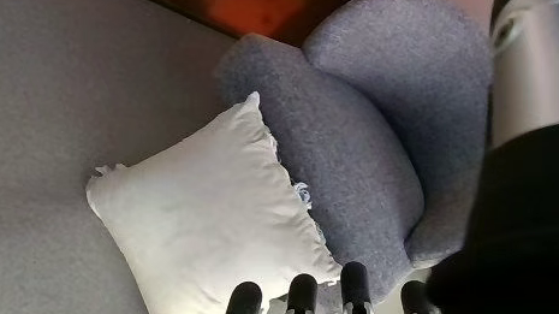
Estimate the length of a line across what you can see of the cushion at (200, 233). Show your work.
Actual size ≈ 32.7 cm
Endpoints: (131, 269), (293, 187)
Size in pixels = √((293 - 131)² + (269 - 187)²) = 182 px
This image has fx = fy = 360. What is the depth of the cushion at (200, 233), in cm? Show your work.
Depth = focal length × actual size / size in pixels = 360 × 32.7 / 182 = 64.7 cm
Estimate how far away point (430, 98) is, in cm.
107.7
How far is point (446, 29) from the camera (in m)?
0.99
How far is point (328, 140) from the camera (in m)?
0.75
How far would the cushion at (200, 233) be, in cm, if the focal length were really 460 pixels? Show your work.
Depth = focal length × actual size / size in pixels = 460 × 32.7 / 182 = 82.6 cm
